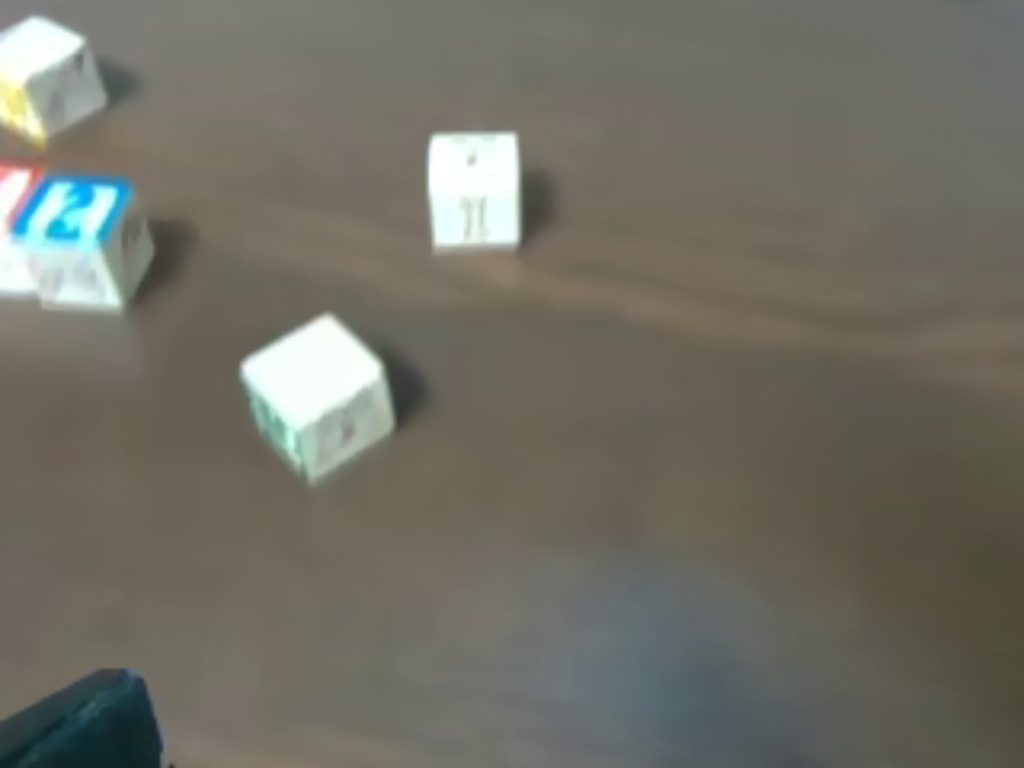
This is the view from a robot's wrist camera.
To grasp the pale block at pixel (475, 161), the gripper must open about 0.03 meters.
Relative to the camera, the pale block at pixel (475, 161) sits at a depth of 0.36 meters.
